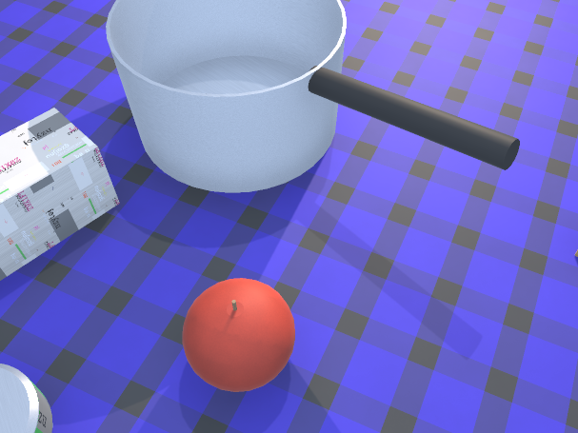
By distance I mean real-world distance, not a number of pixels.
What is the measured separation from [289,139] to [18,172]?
209mm

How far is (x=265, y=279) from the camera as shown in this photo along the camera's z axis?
1.574 feet

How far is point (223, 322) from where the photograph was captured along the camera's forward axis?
0.379 metres

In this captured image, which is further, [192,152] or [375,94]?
[192,152]

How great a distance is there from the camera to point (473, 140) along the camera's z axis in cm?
38.1

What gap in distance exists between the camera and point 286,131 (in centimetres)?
48.9

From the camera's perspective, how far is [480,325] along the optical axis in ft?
1.478

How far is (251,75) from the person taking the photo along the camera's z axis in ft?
2.060

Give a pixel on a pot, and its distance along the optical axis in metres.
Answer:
(255, 58), 0.645 metres

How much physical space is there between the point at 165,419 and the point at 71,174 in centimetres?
20.0

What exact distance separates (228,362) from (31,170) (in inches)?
8.47

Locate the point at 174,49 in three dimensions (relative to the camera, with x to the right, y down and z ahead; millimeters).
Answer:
(-116, -170, 611)

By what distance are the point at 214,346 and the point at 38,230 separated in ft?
0.644

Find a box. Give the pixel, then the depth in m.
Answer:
[16,197], 0.446 m

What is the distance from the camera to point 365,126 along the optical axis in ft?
1.923

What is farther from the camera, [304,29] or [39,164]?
[304,29]

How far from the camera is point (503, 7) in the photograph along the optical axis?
0.710 meters

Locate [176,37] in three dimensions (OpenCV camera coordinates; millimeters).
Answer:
(-113, -180, 604)
